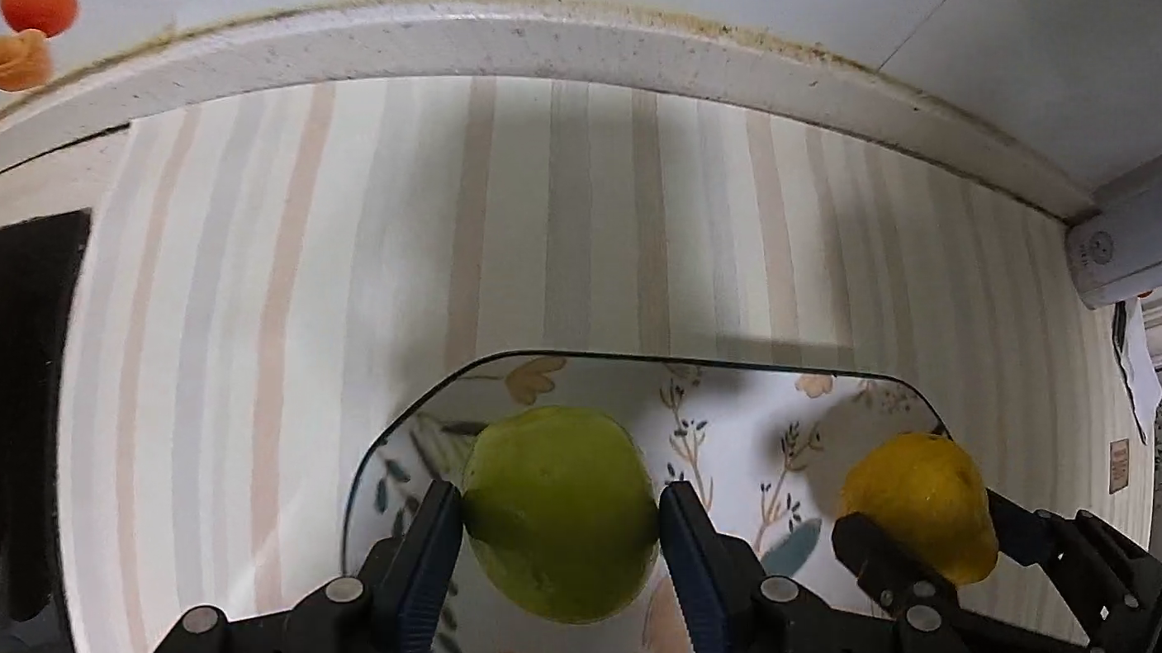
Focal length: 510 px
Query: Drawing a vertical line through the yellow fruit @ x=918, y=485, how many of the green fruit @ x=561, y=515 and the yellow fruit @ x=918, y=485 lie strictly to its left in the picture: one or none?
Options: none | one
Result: one
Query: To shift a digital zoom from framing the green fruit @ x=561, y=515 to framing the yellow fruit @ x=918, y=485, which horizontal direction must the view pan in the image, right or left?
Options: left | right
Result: right
